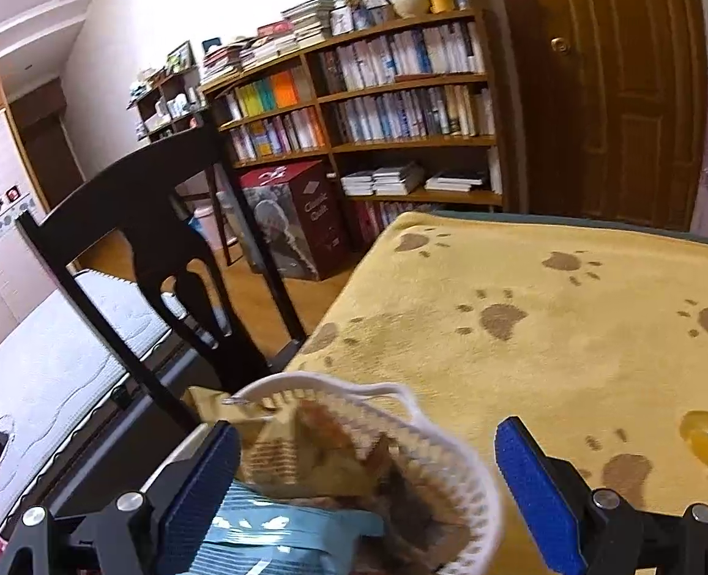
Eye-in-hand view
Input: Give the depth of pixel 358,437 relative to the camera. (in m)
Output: 0.211 m
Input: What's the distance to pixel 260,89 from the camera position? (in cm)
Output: 182.7 cm
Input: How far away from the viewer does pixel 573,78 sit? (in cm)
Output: 114.4 cm
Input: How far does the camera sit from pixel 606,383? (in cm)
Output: 23.0 cm
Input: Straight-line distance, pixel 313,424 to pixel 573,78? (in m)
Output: 1.603 m
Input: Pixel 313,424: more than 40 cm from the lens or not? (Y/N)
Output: N
